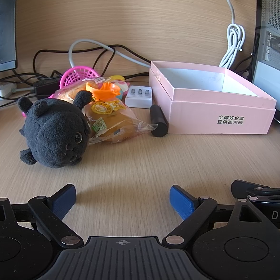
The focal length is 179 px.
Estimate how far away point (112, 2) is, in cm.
30.3
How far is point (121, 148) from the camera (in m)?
0.25
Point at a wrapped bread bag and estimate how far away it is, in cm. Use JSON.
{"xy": [114, 125], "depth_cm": 23.4}
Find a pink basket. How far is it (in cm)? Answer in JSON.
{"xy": [78, 75], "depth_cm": 33.9}
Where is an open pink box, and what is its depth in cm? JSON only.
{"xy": [219, 115], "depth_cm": 23.4}
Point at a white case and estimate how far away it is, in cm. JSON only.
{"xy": [139, 99], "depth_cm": 31.6}
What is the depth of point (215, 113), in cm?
23.0
